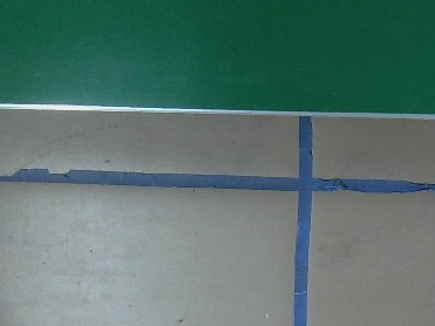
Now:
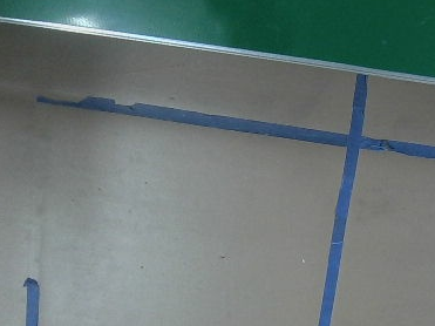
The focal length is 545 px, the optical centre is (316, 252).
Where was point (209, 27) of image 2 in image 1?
[120, 88]
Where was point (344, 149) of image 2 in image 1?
[295, 194]
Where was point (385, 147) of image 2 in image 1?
[338, 186]
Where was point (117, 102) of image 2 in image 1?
[51, 171]
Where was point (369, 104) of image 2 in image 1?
[317, 144]
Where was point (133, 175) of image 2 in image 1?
[76, 245]
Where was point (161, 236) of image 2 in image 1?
[113, 305]
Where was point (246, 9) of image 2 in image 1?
[158, 64]
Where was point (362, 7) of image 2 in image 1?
[282, 47]
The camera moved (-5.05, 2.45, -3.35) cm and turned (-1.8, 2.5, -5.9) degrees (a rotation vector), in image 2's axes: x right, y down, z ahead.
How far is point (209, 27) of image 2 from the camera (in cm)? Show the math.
Match in image 1: (120, 88)
Lens distortion: small
Corrected for the turn = (120, 88) rotated by (1.8, -2.5, 5.9) degrees = (110, 45)
Shift in x = 110 - 209 = -99 px
Pixels from centre = 110 - 316 = -206 px
Depth = (focal length * move right - pixels from centre * move ahead) / shift = (545 * (-5.05) - (-206) * (-3.35)) / (-99) = (-2752.25 - 690.1) / (-99) = -3442.35 / (-99) = 34.8 cm
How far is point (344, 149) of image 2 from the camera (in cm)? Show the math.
Match in image 1: (295, 194)
Lens distortion: small
Corrected for the turn = (295, 194) rotated by (1.8, -2.5, 5.9) degrees = (278, 173)
Shift in x = 278 - 344 = -66 px
Pixels from centre = 278 - 316 = -38 px
Depth = (focal length * move right - pixels from centre * move ahead) / shift = (545 * (-5.05) - (-38) * (-3.35)) / (-66) = (-2752.25 - 127.3) / (-66) = -2879.55 / (-66) = 43.6 cm
